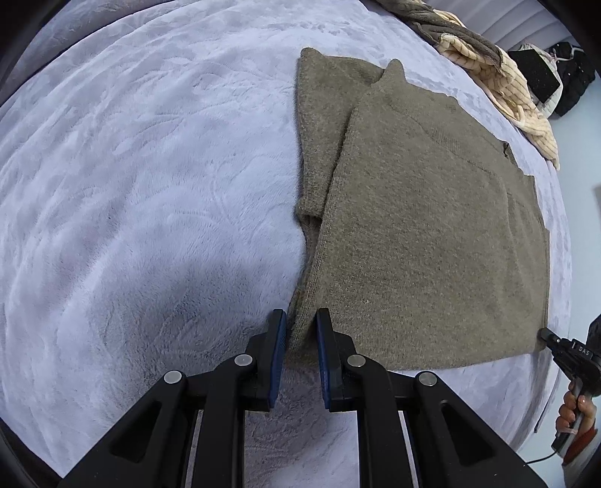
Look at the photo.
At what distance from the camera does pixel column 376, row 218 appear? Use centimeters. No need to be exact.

13

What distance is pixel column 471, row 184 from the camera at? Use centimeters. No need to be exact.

16

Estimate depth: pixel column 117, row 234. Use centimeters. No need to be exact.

10

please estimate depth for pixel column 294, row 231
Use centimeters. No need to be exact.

13

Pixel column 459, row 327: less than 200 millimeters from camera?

Yes

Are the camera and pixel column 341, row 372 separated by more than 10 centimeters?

No

